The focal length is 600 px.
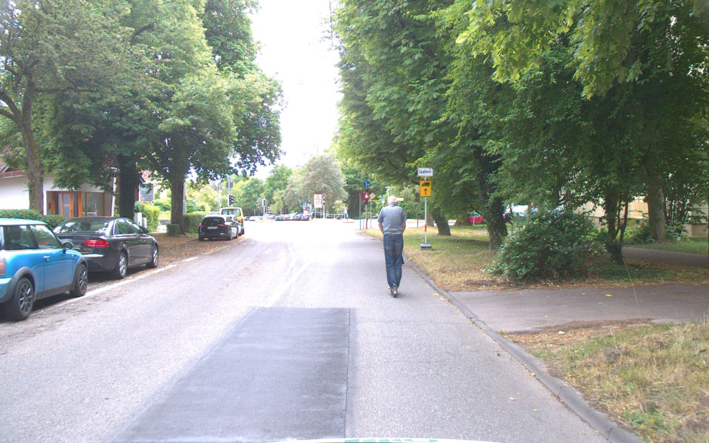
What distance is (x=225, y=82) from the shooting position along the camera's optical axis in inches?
835

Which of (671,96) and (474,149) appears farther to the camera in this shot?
(474,149)

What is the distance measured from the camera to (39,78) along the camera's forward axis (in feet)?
54.9

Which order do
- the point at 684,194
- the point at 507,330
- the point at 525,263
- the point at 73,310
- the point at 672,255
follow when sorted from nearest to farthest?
the point at 507,330 → the point at 73,310 → the point at 525,263 → the point at 672,255 → the point at 684,194

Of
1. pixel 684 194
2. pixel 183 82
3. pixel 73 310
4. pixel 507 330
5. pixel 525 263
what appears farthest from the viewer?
pixel 684 194

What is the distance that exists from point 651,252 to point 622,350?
1432cm

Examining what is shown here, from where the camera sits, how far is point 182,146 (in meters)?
25.7

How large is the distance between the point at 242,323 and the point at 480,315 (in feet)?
12.0

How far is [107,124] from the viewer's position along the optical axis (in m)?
23.5

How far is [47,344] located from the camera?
23.6 feet

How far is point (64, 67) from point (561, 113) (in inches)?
495

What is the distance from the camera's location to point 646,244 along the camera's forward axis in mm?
21990

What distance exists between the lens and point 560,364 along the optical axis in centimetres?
577

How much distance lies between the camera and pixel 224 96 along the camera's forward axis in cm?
2333

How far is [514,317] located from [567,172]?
5.68 metres

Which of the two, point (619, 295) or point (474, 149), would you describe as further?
point (474, 149)

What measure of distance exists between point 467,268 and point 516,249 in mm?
2856

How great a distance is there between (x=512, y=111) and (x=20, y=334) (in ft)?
32.0

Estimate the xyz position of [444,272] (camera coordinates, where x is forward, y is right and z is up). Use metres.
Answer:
(14.95, 2.12, -1.32)

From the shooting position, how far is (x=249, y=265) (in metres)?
18.0

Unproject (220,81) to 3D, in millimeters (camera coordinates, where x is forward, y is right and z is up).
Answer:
(22385, -5241, 4880)

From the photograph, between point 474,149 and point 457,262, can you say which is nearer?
point 457,262

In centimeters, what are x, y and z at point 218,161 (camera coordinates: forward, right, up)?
(2543, -606, 228)
